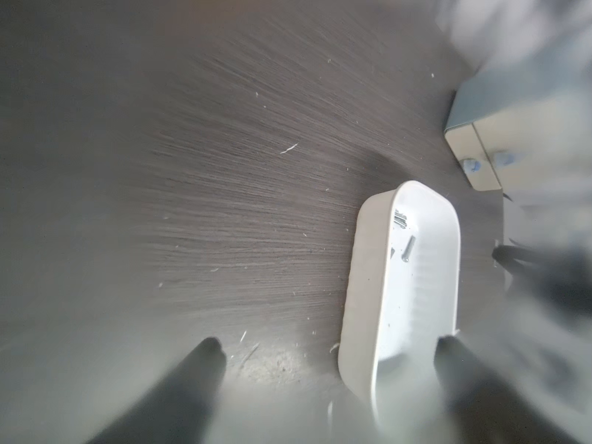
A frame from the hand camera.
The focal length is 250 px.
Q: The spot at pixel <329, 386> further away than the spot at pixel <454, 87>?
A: no
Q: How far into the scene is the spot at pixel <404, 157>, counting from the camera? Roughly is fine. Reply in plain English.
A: Maybe 0.37 m.
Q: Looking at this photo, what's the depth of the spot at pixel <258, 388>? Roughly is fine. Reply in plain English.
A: The depth is 0.23 m.
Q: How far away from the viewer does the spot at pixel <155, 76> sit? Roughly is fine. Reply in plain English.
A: I'd estimate 0.20 m.
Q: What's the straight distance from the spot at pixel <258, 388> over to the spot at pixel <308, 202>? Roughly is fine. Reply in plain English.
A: 0.17 m or so.
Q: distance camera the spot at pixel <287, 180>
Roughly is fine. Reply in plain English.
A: It's roughly 0.26 m from the lens.
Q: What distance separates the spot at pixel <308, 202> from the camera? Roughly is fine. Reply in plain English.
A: It's about 0.27 m away.
